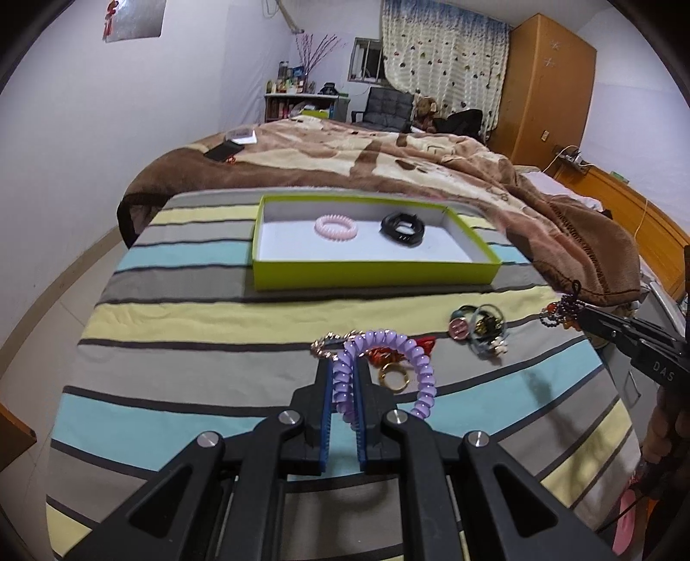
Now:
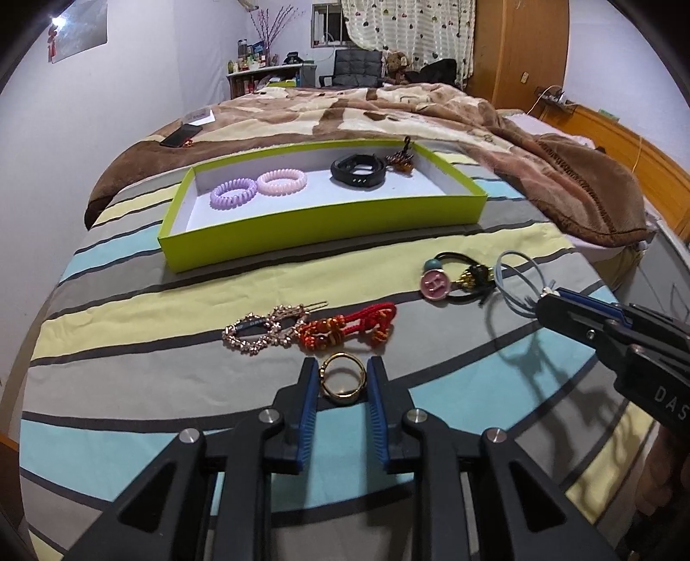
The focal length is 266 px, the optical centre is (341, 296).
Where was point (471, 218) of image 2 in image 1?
[486, 280]
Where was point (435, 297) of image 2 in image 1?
[458, 337]
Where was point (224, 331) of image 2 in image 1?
[314, 344]
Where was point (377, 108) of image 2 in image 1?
[406, 156]
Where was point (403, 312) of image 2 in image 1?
[438, 345]
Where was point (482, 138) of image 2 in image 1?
[499, 196]
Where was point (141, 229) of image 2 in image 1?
[211, 242]
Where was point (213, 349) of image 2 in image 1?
[302, 356]
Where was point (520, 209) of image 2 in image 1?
[524, 274]
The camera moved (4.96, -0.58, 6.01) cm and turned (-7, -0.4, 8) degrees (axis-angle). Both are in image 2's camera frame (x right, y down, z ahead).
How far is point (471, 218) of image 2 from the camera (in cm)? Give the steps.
In image 1: (486, 280)
Lens distortion: too large to triangulate
Estimated depth: about 21.8 cm
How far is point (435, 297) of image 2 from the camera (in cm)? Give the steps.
In image 1: (458, 337)
Lens distortion: too large to triangulate
Estimated depth: about 16.1 cm
